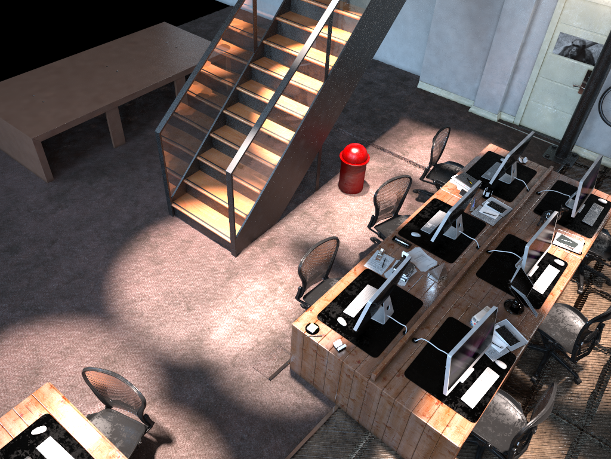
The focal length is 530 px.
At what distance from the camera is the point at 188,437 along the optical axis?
480 centimetres

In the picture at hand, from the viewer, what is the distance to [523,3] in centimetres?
786

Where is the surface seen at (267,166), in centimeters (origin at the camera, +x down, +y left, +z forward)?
(-73, 45, 614)

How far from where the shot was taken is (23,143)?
23.2ft

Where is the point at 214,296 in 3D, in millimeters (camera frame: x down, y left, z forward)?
(755, 1033, 6006)

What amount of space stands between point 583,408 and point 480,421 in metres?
1.40

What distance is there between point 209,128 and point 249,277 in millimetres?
2005

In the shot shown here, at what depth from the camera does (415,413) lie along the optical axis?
14.1ft

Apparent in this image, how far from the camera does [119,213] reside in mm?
6926

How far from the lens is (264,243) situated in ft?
21.8

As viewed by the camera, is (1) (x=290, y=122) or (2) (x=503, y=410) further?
(1) (x=290, y=122)

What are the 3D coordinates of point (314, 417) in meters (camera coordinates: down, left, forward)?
(1.77, -0.09, 5.00)

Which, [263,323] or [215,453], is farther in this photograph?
[263,323]

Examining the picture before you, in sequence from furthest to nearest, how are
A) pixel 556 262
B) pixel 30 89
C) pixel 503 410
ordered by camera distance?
pixel 30 89, pixel 556 262, pixel 503 410

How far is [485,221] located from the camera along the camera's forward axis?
6.05m

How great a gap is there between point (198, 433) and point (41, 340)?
200 cm

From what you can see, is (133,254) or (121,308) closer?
(121,308)

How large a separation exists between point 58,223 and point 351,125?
471 centimetres

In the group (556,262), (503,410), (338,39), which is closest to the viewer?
(503,410)

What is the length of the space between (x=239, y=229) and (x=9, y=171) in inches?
145

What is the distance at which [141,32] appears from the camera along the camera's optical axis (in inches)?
365

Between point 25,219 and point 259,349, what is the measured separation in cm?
362

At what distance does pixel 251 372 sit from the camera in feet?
17.4
